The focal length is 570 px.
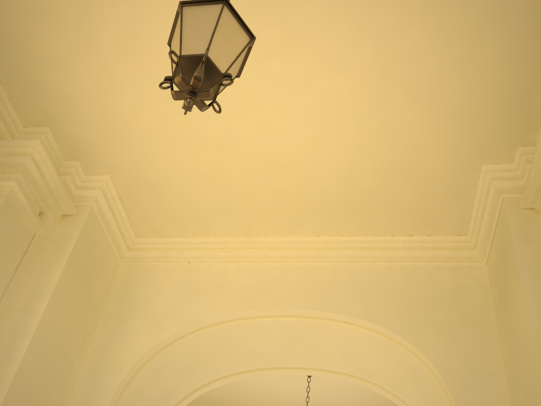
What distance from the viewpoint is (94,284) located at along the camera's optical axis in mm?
6520

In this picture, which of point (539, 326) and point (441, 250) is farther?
point (441, 250)

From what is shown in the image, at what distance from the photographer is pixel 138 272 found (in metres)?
7.09

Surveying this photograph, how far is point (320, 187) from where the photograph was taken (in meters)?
6.41

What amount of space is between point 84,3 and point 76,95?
37.8 inches

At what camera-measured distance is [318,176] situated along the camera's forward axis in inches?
249

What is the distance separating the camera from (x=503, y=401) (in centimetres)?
519

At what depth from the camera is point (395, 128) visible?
5827 mm

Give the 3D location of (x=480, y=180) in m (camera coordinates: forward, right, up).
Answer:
(6.06, 2.19, 0.22)

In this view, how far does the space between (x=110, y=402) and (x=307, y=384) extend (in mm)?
4276

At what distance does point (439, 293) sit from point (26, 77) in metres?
4.86

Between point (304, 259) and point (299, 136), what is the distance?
158cm

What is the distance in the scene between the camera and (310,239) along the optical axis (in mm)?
6895

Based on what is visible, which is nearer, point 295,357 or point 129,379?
point 129,379

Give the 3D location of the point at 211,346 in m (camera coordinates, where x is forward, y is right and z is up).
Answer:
(6.72, -0.72, -1.73)

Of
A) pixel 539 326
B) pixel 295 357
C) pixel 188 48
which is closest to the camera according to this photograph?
pixel 188 48

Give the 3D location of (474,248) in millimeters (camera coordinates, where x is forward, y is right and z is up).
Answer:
(6586, 2370, -531)

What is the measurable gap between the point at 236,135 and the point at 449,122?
2.12 meters

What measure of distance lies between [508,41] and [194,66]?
3.28 meters

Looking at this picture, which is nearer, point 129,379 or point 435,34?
point 435,34

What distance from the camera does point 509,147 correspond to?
19.1 feet

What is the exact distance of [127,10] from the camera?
538cm

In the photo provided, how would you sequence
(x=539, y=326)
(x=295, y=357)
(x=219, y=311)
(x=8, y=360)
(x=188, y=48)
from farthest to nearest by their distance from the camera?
(x=295, y=357) → (x=219, y=311) → (x=8, y=360) → (x=539, y=326) → (x=188, y=48)
